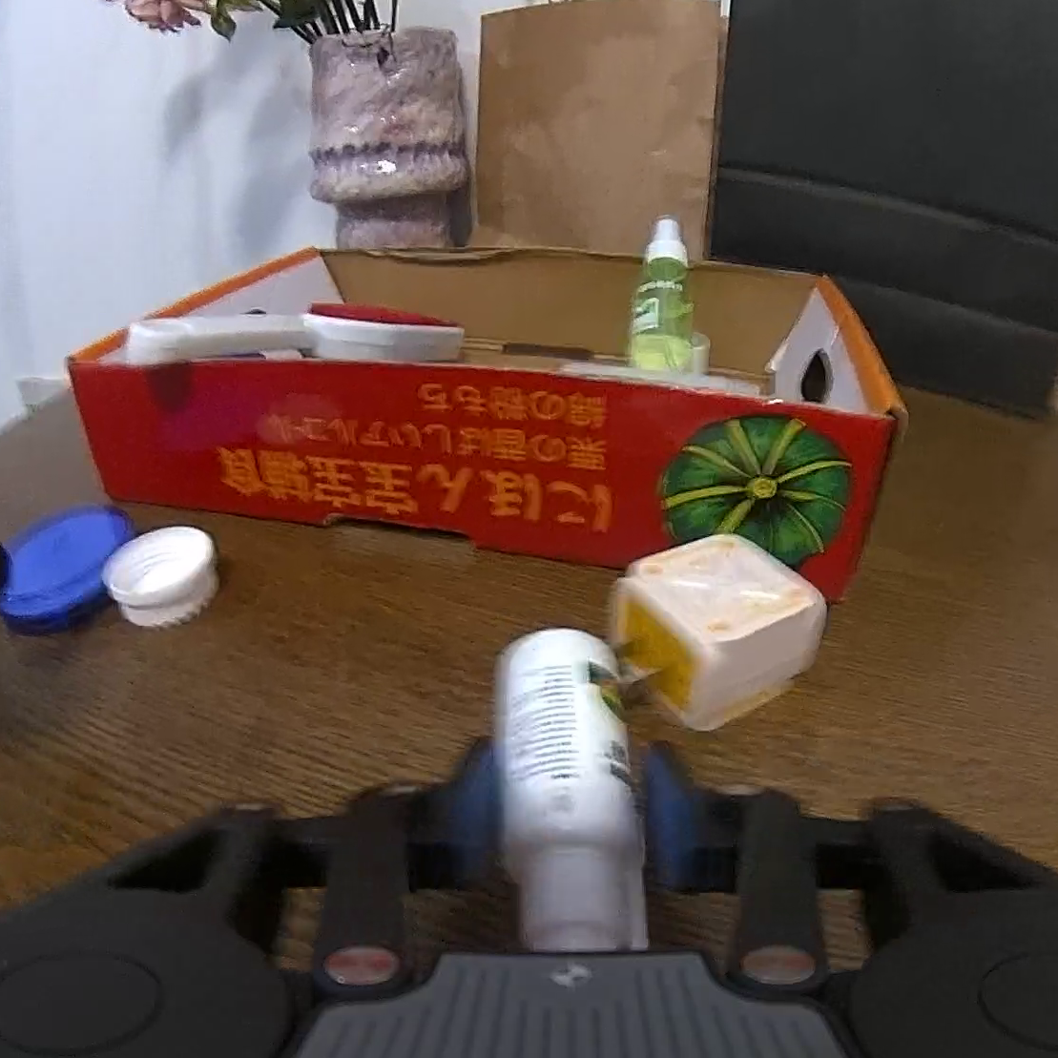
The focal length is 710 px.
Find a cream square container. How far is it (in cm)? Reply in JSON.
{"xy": [718, 628], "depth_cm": 17.2}
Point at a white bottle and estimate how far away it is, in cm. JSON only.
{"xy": [566, 759], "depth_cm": 12.9}
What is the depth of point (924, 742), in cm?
18.3
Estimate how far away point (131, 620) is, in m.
0.212
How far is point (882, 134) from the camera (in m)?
0.354
